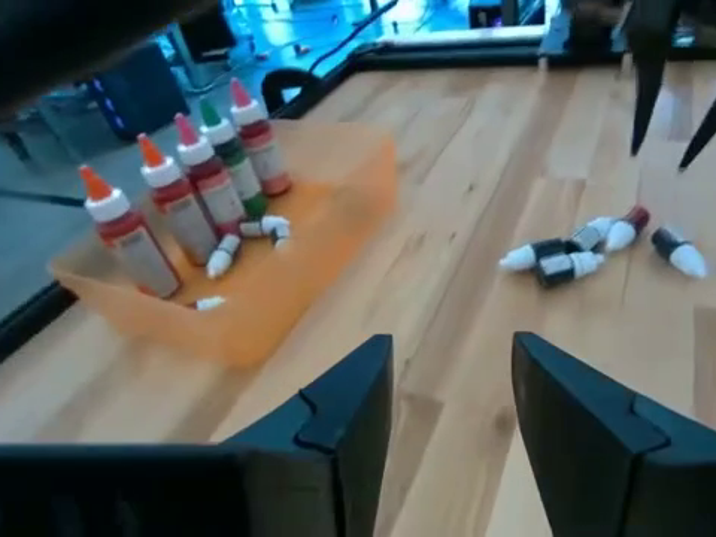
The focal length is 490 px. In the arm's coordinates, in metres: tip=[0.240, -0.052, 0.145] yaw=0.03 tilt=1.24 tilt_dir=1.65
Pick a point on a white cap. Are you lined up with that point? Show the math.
White cap: at (105, 209)
Where the gripper would land if lowered straight down: below the picture
Error right in the picture ≈ -0.250 m
Error up in the picture ≈ 0.232 m
Picture right, in the arm's axes = (cos(yaw), sin(yaw)) = (cos(0.03), sin(0.03)) = (1.000, 0.030)
Picture up, in the arm's axes = (-sin(yaw), cos(yaw)) = (-0.030, 1.000)
Move = error right × picture right + error up × picture up = -0.250 × (1.000, 0.030) + 0.232 × (-0.030, 1.000) = (-0.257, 0.225) m
Goal = tip + move = (0.240, -0.052) + (-0.257, 0.225) = (-0.017, 0.173) m
Distance to move = √((-0.257)² + 0.225²) = 0.342 m
Lined up (within 0.02 m)? 0.342 ≥ 0.02, so no
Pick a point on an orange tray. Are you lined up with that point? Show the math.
Orange tray: at (337, 203)
Where the gripper would land if lowered straight down: below the picture
Error right in the picture ≈ -0.082 m
Error up in the picture ≈ 0.255 m
Picture right, in the arm's axes = (cos(yaw), sin(yaw)) = (cos(0.03), sin(0.03)) = (1.000, 0.030)
Picture up, in the arm's axes = (-sin(yaw), cos(yaw)) = (-0.030, 1.000)
Move = error right × picture right + error up × picture up = -0.082 × (1.000, 0.030) + 0.255 × (-0.030, 1.000) = (-0.090, 0.253) m
Goal = tip + move = (0.240, -0.052) + (-0.090, 0.253) = (0.150, 0.201) m
Distance to move = √((-0.090)² + 0.253²) = 0.269 m
Lined up (within 0.02 m)? 0.269 ≥ 0.02, so no
